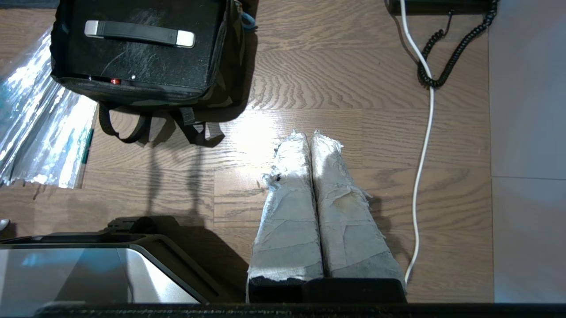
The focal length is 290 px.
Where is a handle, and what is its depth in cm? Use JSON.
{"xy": [99, 29], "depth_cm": 49.7}
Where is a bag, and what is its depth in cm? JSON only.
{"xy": [148, 53], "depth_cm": 50.2}
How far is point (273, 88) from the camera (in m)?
0.646
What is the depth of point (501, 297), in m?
0.602
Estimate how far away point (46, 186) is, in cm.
65.9
